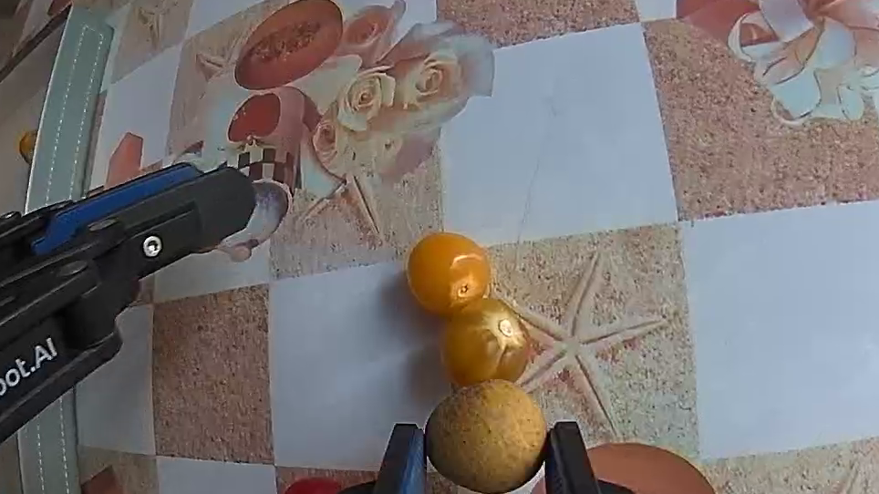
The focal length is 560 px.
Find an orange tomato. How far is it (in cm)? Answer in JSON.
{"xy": [448, 273], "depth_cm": 14.3}
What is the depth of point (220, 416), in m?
0.184
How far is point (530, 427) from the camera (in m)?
0.114
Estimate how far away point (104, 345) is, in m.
0.086
